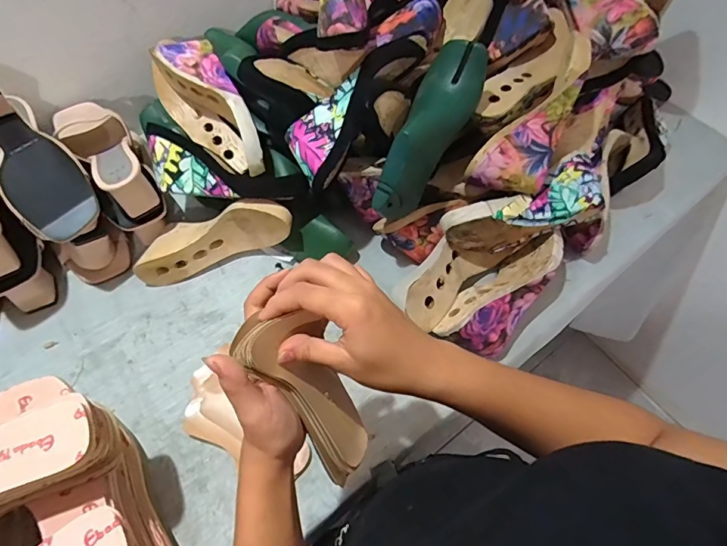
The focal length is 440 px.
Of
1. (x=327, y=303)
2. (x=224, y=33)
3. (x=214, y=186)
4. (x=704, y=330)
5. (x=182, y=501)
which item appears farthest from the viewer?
(x=704, y=330)

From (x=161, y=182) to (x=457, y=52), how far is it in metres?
0.426

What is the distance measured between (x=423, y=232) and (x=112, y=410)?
0.466 meters

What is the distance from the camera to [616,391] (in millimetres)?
1368

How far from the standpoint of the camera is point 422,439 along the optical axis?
536 millimetres

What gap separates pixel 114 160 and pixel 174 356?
270 millimetres

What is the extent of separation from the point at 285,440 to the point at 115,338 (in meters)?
0.424

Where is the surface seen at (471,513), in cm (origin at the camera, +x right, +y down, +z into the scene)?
(5.8, 12.9, 23.8)

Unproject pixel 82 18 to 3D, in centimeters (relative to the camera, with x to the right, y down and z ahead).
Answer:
(-38.8, -35.1, 61.2)

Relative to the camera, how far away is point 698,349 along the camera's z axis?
107.9 cm

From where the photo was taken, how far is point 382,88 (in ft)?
1.761

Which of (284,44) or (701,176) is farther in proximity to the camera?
(701,176)

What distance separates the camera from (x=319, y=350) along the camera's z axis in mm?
308

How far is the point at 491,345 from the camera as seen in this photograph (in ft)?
1.844

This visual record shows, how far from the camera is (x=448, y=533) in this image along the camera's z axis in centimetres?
23.4

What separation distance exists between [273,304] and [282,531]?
0.155m

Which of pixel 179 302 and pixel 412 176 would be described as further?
pixel 179 302

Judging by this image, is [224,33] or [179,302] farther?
[224,33]

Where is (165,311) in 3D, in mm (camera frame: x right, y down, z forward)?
(-281, 54, 628)

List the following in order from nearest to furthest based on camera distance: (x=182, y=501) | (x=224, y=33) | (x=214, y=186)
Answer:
(x=182, y=501) → (x=214, y=186) → (x=224, y=33)

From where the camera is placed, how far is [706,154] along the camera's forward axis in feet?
2.547

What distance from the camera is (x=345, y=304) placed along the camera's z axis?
0.948ft

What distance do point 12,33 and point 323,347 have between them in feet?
2.079
